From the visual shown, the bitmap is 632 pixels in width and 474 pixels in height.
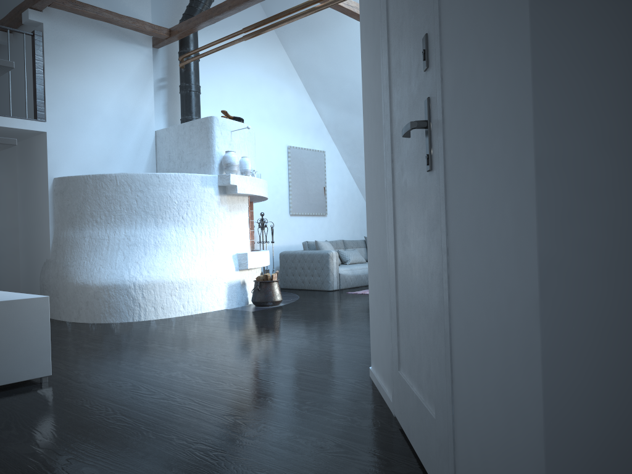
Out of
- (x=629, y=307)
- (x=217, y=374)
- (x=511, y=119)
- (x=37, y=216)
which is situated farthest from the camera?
(x=37, y=216)

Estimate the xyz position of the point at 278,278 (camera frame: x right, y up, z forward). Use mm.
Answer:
(-627, -700, 9194)

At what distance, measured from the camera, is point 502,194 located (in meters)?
1.08

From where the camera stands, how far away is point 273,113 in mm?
9212

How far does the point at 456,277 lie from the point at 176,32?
21.9 feet

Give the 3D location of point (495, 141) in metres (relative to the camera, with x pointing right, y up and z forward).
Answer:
(0.36, 0.19, 1.10)

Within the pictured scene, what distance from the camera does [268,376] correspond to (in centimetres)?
319

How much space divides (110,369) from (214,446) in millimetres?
1667

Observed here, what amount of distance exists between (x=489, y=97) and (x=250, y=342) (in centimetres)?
347

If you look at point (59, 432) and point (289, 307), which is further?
point (289, 307)

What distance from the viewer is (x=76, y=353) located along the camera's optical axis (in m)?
4.08

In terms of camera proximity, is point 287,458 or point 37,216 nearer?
point 287,458

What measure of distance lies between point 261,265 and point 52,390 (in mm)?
4100

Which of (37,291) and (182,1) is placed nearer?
(37,291)

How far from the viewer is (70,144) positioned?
644 cm

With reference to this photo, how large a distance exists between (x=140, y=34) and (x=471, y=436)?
23.4 feet

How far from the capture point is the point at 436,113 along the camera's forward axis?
1534mm

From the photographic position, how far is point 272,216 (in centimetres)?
913

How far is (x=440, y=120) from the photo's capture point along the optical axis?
150 cm

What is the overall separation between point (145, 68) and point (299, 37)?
295cm

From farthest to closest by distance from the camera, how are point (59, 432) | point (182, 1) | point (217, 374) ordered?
1. point (182, 1)
2. point (217, 374)
3. point (59, 432)

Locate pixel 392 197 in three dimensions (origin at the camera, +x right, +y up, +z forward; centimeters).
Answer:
(32, 16, 227)

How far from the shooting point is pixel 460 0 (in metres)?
1.31
